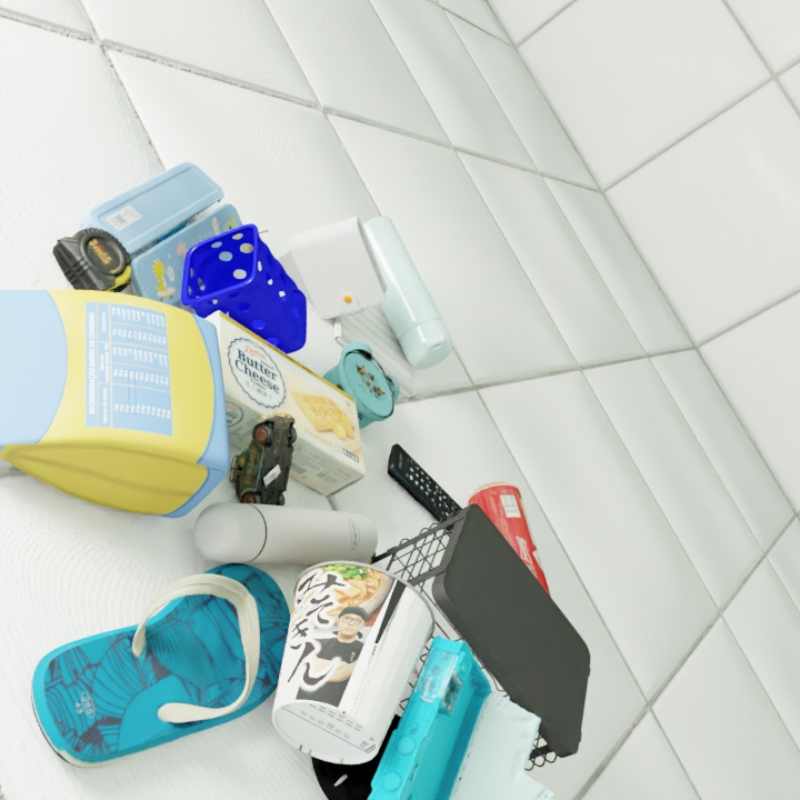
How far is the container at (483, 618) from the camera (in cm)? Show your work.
Edge pixels: (403, 540), (575, 752)
Actual size across the line of sight ≈ 26.6 cm
Size in pixels = sqrt((575 - 403)^2 + (752 - 540)^2) = 273 px
Focal length ≈ 1020 px
Distance = focal length * actual size / size in pixels = 1020 * 26.6 / 273 = 99.4 cm
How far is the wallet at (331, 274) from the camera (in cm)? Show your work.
Edge pixels: (316, 228), (347, 314)
Actual size across the line of sight ≈ 11.1 cm
Size in pixels = sqrt((347 - 316)^2 + (314 - 228)^2) = 91 px
Distance = focal length * actual size / size in pixels = 1020 * 11.1 / 91 = 124.4 cm
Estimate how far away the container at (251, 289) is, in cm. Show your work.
Edge pixels: (188, 251), (304, 345)
Actual size across the line of sight ≈ 15.2 cm
Size in pixels = sqrt((304 - 188)^2 + (345 - 251)^2) = 149 px
Distance = focal length * actual size / size in pixels = 1020 * 15.2 / 149 = 104.1 cm
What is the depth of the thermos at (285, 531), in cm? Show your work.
Edge pixels: (194, 532), (377, 538)
Actual size across the line of sight ≈ 16.7 cm
Size in pixels = sqrt((377 - 194)^2 + (538 - 532)^2) = 183 px
Distance = focal length * actual size / size in pixels = 1020 * 16.7 / 183 = 93.1 cm
